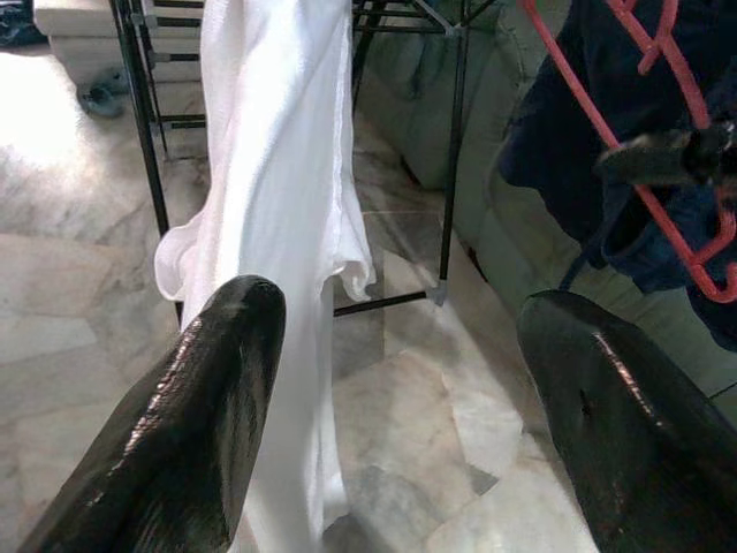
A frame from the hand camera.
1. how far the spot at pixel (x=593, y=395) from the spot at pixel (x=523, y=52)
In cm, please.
About 91.7 cm.
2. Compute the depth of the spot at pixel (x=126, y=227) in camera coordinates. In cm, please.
About 102.4 cm.
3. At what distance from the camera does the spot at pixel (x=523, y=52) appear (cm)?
About 84.9 cm.
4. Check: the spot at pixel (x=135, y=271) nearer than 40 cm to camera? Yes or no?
No.
